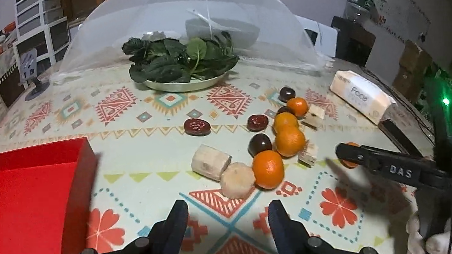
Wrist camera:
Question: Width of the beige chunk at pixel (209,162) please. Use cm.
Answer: 3.2

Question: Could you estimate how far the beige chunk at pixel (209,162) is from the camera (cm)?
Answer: 17.3

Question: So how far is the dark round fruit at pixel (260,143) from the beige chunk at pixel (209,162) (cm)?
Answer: 6.2

